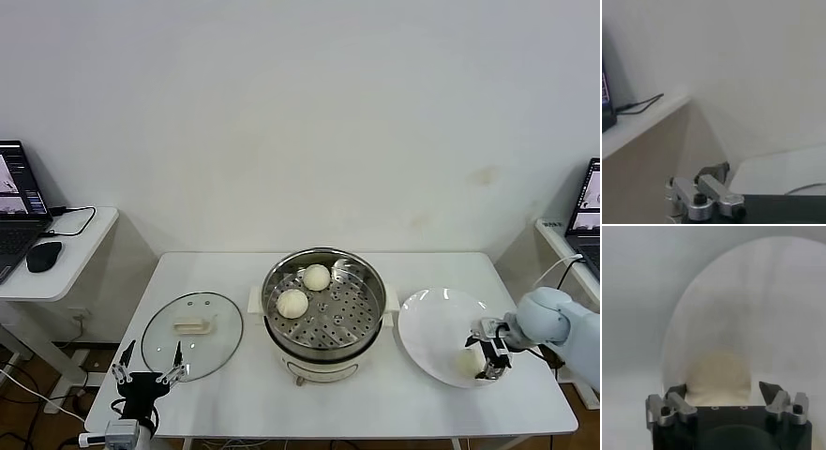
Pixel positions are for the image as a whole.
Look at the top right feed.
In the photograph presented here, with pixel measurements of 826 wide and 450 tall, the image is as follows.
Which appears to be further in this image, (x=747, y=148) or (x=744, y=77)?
(x=747, y=148)

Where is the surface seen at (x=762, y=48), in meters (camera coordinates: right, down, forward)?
(0.114, -0.148, 0.640)

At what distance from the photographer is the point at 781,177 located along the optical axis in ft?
1.912

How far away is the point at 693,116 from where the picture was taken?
758 mm

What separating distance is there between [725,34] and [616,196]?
0.593 m

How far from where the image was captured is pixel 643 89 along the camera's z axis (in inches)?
30.99

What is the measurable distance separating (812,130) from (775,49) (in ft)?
0.703

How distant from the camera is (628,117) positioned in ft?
2.093

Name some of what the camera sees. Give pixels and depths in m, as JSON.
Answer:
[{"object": "side desk", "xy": [611, 137], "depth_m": 0.500}]

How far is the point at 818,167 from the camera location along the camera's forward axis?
1.838 ft

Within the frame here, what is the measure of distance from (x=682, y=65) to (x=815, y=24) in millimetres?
341

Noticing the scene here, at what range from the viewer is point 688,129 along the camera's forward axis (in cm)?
77.2

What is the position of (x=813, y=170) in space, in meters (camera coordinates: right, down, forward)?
(0.206, 0.123, 0.556)

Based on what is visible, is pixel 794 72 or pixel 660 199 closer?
pixel 794 72

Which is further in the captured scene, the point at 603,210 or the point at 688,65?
the point at 603,210

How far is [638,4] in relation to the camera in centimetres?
72.3

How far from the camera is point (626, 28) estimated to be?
753 mm

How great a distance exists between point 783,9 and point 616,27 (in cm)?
42.9
